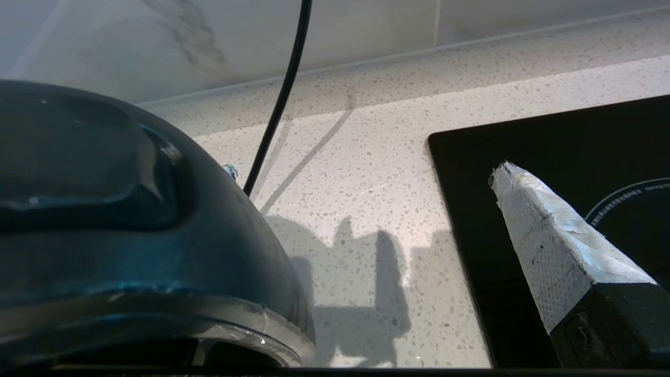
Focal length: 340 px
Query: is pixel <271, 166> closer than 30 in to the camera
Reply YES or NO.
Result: YES
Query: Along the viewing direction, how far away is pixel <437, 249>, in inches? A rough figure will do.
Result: 11 in
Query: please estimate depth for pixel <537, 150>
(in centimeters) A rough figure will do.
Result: 31 cm
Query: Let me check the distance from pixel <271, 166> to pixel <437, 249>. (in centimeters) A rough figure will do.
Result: 19 cm
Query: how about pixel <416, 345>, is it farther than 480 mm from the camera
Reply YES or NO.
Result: NO
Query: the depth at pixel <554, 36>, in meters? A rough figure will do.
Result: 0.31 m
